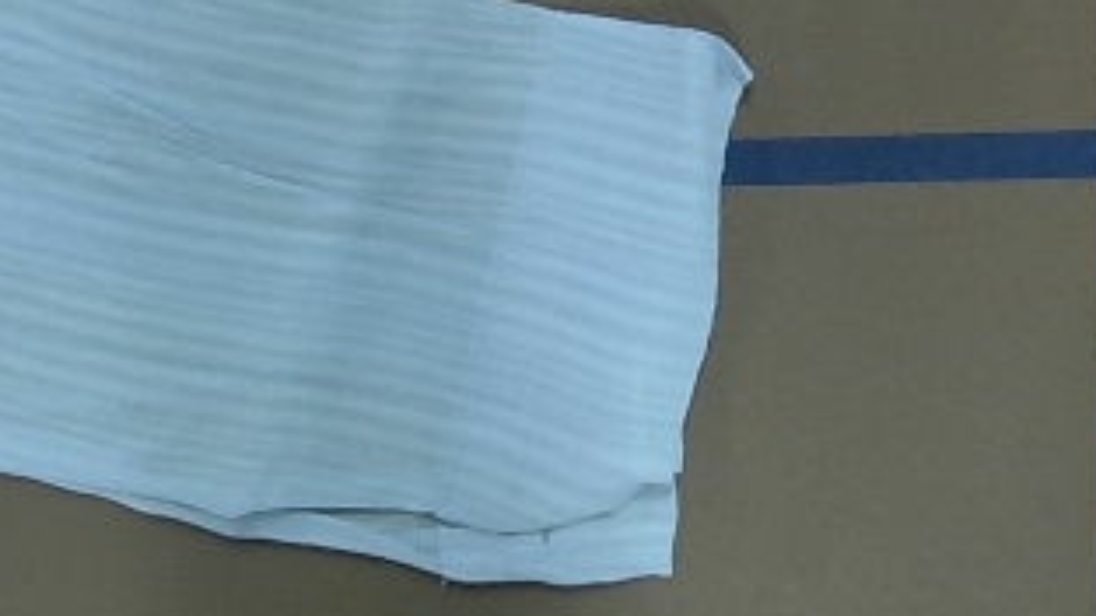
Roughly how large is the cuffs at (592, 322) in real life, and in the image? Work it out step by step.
Actual span ≈ 11.7 cm
Opposite edges: (548, 574), (644, 30)
Span in pixels = √((644 - 548)² + (574 - 30)²) = 552 px
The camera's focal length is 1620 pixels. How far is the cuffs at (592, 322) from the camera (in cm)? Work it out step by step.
Distance from the camera = focal length × actual span / span in pixels = 1620 × 11.7 / 552 = 34.3 cm
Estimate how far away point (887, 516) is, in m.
0.34
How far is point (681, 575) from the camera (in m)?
0.35
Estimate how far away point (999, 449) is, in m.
0.34
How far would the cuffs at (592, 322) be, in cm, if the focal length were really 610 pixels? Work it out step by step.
Distance from the camera = focal length × actual span / span in pixels = 610 × 11.7 / 552 = 12.9 cm
